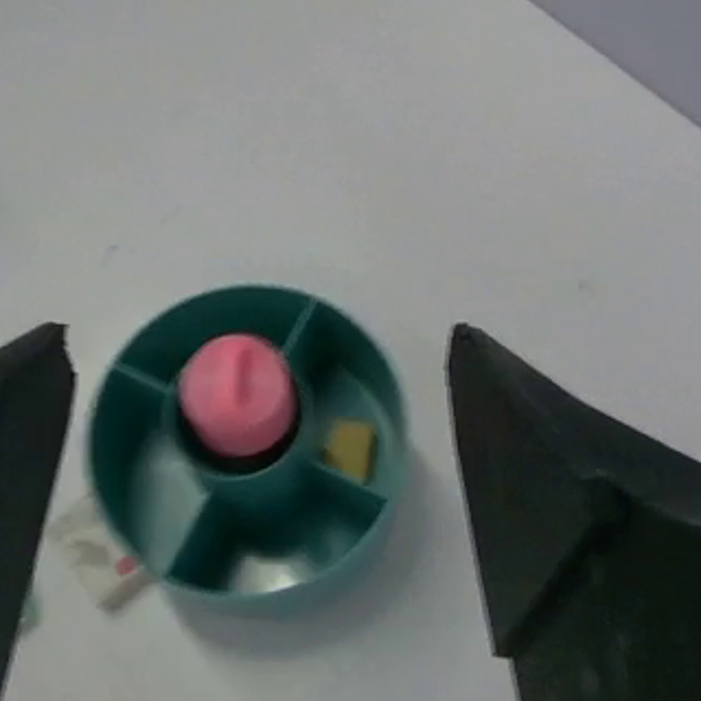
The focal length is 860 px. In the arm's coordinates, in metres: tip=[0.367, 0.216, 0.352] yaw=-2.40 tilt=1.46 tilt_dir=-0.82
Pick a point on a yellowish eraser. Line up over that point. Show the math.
Yellowish eraser: at (351, 439)
Going straight down, the gripper lands at: (334, 646)
Error right in the picture ≈ 0.012 m
Error up in the picture ≈ 0.090 m
Picture right, in the arm's axes = (cos(yaw), sin(yaw)) = (cos(-2.40), sin(-2.40)) = (-0.737, -0.675)
Picture up, in the arm's axes = (-sin(yaw), cos(yaw)) = (0.675, -0.737)
Move = error right * picture right + error up * picture up = 0.012 * (-0.737, -0.675) + 0.090 * (0.675, -0.737) = (0.052, -0.074) m
Goal = tip + move = (0.367, 0.216) + (0.052, -0.074) = (0.419, 0.142) m
Length of the move = sqrt(0.052^2 + (-0.074)^2) = 0.090 m
Already lined up (within 0.02 m)? 0.090 >= 0.02, so no
